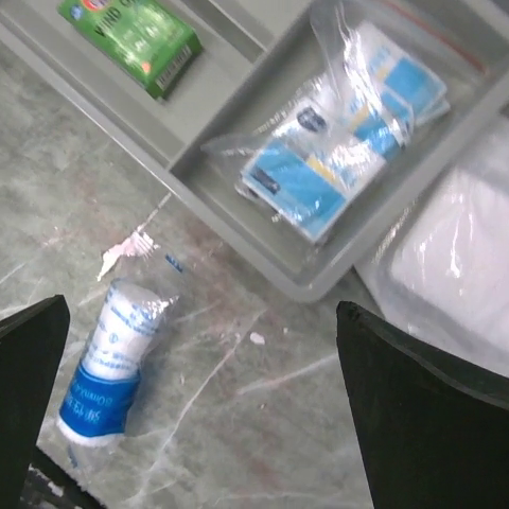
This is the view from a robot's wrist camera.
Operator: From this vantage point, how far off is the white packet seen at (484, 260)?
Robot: 21.2 centimeters.
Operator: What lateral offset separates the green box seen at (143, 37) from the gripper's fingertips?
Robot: Left: 2.8 centimeters.
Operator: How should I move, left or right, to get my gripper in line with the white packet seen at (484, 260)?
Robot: Right.
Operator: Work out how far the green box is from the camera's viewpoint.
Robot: 20.7 centimeters.
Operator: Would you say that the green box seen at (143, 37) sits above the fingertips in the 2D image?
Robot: Yes.
